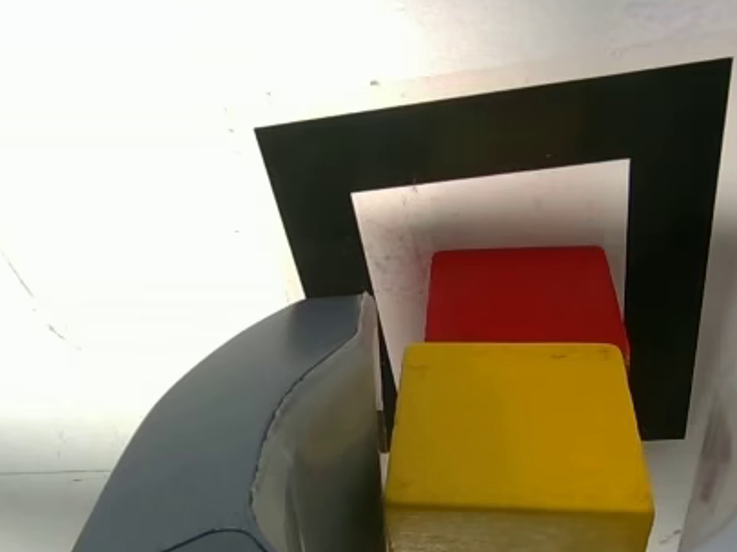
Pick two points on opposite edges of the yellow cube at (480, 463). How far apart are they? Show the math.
Physical size ≈ 4.0 cm
Edges: (389, 463), (643, 463)
Size in pixels = 643 - 389 = 254 px
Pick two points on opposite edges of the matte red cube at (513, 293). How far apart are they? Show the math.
Physical size ≈ 4.1 cm
Edges: (429, 285), (618, 304)
Size in pixels = √((618 - 429)² + (304 - 285)²) = 190 px
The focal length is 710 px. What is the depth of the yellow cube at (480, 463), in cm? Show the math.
Distance = focal length · physical size / size in pixels = 710 · 4.0 / 254 = 11.2 cm
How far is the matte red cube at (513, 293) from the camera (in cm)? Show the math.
Distance = focal length · physical size / size in pixels = 710 · 4.1 / 190 = 15.3 cm
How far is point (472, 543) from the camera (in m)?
0.115
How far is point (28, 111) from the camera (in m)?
0.159
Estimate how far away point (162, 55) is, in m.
0.147
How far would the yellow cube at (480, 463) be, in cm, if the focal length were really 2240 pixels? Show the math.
Distance = focal length · physical size / size in pixels = 2240 · 4.0 / 254 = 35.3 cm
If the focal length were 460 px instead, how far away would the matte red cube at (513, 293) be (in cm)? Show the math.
Distance = focal length · physical size / size in pixels = 460 · 4.1 / 190 = 9.9 cm
